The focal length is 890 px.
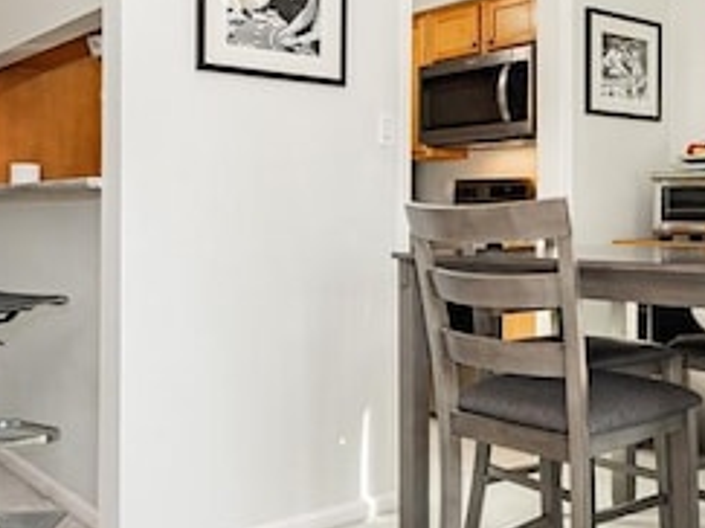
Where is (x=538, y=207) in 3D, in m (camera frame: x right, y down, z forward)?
(0.35, -0.11, 1.71)

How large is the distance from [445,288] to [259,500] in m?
1.22

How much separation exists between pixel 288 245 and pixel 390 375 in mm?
638

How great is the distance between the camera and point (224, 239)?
268 centimetres

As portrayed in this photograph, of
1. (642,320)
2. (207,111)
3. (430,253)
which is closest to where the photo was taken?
(430,253)

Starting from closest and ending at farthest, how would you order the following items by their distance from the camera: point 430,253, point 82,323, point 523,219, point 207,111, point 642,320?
1. point 523,219
2. point 430,253
3. point 207,111
4. point 82,323
5. point 642,320

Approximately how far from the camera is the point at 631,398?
1.96 meters

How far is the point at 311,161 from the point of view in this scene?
114 inches

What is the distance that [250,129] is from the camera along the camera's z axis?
2.72m

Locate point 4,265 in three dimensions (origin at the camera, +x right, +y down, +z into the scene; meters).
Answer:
(-1.48, 0.00, 3.70)

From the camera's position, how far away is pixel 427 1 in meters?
4.74

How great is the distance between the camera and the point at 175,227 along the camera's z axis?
2562 mm

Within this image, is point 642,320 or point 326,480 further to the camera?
point 642,320

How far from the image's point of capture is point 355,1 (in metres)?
2.99

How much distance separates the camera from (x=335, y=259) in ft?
9.75

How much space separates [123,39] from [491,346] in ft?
4.44

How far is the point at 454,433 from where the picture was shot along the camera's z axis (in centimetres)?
204

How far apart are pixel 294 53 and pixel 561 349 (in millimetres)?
1456

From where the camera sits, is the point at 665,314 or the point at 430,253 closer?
the point at 430,253

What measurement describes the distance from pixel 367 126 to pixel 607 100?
4.87ft

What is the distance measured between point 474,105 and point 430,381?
203 centimetres

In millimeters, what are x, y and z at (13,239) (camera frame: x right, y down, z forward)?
(-1404, -104, 3612)
